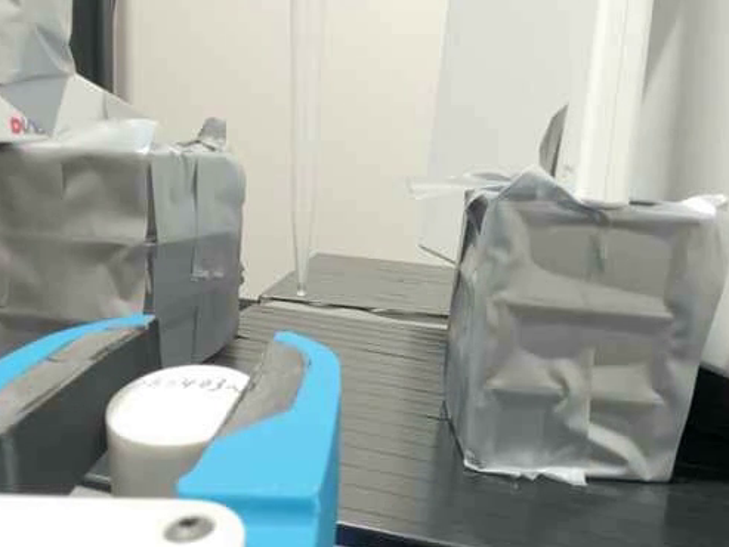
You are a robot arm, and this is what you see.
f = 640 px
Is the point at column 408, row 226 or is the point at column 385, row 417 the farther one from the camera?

the point at column 408, row 226

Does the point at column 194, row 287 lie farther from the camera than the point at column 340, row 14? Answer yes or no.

no

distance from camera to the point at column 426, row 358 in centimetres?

approx. 39.6 cm

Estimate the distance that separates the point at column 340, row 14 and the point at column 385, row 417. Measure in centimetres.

approx. 90.4 cm

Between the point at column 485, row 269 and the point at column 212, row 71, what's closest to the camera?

the point at column 485, row 269

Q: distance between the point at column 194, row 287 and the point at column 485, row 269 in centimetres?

approx. 15.8 cm

